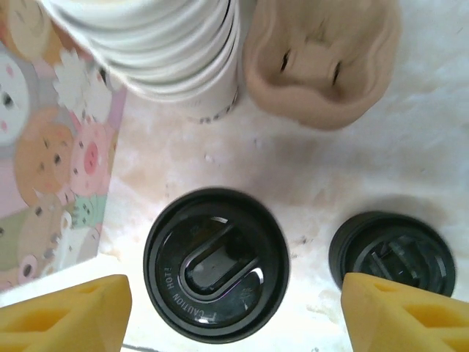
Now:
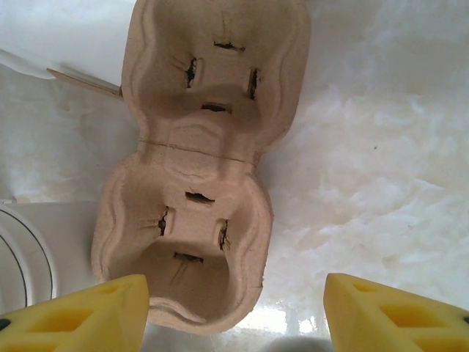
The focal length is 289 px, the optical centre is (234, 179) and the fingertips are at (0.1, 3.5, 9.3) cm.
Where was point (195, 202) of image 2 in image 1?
[314, 44]
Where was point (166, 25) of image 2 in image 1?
out of view
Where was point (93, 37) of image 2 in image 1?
out of view
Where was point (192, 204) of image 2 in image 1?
[311, 46]
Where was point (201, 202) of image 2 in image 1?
[319, 44]
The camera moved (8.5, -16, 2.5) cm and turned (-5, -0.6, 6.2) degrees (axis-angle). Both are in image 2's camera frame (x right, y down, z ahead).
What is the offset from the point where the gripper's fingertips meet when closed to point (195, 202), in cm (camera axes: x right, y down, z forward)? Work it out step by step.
Same point in image 1: (314, 44)
Lens distortion: small
Corrected for the turn = (314, 44) rotated by (5, 0.6, -6.2) degrees = (304, 3)
Parallax in y = 3 − 202 = -199 px
Pixels from centre = 3 − 179 = -176 px
Depth = (focal length × move down − pixels from centre × move ahead) / parallax = (289 × (-16) − (-176) × 2.5) / (-199) = (-4624 − (-440)) / (-199) = -4184 / (-199) = 21.0 cm
Right of the camera = (x − centre x) × depth / focal length = (195 − 234) × 21.0 / 289 = -2.8 cm
Down from the camera = (y − centre y) × depth / focal length = (202 − 179) × 21.0 / 289 = 1.7 cm
From the fingertips = (right, down, depth) − fingertips = (-2.8, 1.7, 21.0) − (0.1, 3.5, 9.3) = (-2.9, -1.8, 11.7) cm
Between the fingers? no
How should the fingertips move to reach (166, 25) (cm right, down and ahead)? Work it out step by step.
Same point in image 1: out of view, so can't triangulate
Depth by eye ≈ 17.6 cm
Right of the camera = (x − centre x) × depth / focal length = (166 − 234) × 17.6 / 289 = -4.1 cm
Down from the camera = (y − centre y) × depth / focal length = (25 − 179) × 17.6 / 289 = -9.4 cm
From the fingertips = (right, down, depth) − fingertips = (-4.1, -9.4, 17.6) − (0.1, 3.5, 9.3) = (-4.2, -12.9, 8.3) cm
Between the fingers? no
